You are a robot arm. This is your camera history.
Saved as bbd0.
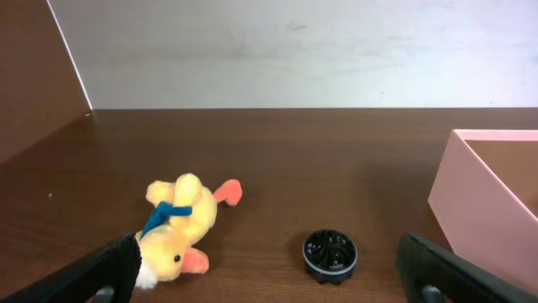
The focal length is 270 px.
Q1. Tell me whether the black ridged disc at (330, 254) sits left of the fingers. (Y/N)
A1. N

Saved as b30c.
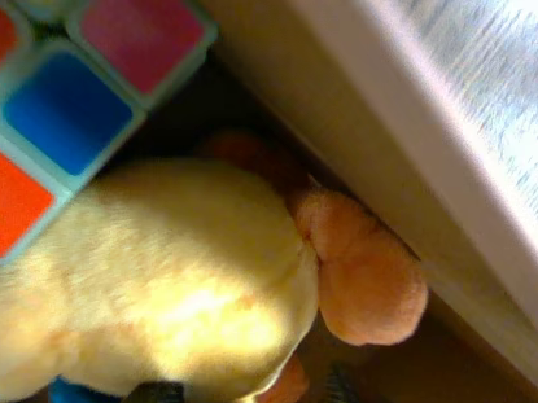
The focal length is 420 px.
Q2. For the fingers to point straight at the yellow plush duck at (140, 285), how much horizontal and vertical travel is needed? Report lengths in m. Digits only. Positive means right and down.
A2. (-0.021, -0.029)

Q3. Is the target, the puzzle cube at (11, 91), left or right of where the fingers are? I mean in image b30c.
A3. left

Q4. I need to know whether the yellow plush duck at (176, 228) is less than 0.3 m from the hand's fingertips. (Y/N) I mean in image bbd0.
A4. Y

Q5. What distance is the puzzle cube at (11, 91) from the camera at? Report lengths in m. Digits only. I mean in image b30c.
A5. 0.065

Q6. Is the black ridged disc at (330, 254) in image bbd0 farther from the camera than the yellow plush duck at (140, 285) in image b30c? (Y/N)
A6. Y

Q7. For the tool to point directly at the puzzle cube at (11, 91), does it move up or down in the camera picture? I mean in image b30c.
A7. up

